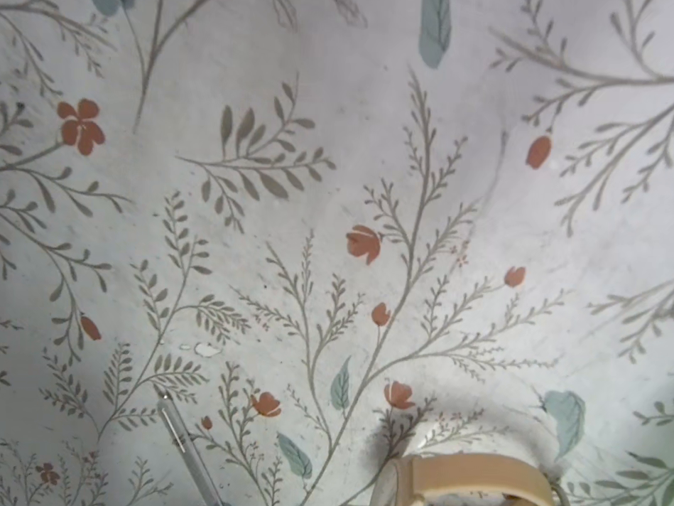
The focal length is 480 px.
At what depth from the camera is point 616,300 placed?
0.449 ft

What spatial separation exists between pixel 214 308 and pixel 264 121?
0.233 feet

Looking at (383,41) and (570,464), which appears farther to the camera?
(570,464)

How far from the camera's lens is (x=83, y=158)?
180mm

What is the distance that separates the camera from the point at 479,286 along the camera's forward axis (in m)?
0.149

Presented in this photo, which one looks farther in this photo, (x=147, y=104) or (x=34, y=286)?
(x=34, y=286)

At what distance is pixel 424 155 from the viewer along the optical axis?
0.141 metres

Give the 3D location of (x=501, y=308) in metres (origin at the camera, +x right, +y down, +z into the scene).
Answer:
(0.054, 0.017, 0.150)

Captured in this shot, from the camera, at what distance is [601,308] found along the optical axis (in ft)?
0.457

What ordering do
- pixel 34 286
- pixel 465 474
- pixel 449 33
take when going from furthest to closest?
pixel 34 286
pixel 465 474
pixel 449 33

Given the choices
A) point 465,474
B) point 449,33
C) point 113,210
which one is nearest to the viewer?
point 449,33

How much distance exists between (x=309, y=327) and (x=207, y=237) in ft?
0.155

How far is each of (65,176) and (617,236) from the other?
188 millimetres

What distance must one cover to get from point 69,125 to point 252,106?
70 mm

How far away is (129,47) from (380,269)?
0.102 meters

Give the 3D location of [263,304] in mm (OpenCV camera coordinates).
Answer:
(-26, 18, 179)

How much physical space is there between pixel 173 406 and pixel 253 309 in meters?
0.066

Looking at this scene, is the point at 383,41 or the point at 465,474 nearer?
the point at 383,41

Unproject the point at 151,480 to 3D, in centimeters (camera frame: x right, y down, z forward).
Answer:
(-8.7, 10.3, 23.7)

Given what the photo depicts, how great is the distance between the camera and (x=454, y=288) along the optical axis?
0.152m

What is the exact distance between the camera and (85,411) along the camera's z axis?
232 mm

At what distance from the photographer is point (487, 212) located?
14.0 cm

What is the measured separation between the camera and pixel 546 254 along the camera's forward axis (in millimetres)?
139
